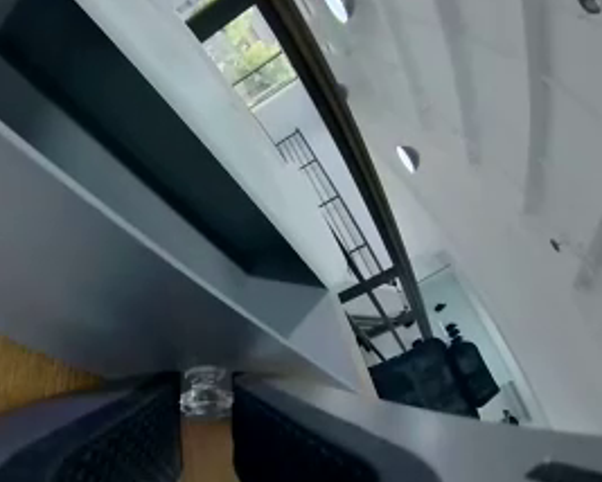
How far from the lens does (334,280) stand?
0.242 metres

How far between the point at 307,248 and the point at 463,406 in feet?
6.427

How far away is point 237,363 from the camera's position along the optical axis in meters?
0.123

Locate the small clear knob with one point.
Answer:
[204, 395]

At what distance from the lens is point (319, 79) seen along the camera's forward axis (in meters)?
0.840

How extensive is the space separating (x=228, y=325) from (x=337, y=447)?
5.2 cm

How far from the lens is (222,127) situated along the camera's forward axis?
6.19 inches

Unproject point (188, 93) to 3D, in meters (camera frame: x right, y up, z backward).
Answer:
(-0.046, 0.063, -0.130)

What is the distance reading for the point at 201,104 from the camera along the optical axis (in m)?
0.142

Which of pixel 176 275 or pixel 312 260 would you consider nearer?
pixel 176 275

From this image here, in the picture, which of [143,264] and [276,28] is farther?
[276,28]

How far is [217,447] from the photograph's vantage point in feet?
0.523

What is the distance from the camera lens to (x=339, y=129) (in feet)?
3.255

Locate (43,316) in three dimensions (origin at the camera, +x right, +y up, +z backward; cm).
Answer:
(-7.9, -2.6, -8.6)

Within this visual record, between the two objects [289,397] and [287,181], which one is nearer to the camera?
[289,397]

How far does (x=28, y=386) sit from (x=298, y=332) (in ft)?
0.556

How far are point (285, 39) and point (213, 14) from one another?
184mm

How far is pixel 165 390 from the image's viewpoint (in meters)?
0.093
